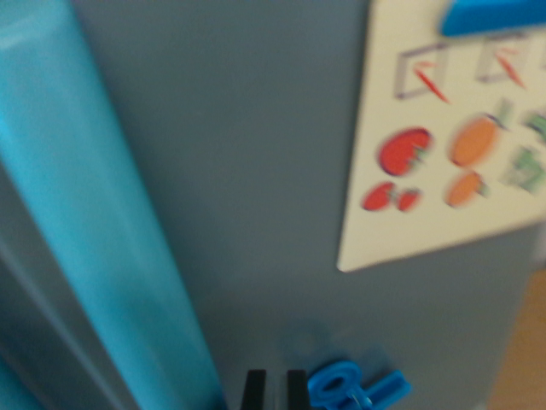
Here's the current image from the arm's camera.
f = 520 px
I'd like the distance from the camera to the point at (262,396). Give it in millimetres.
127
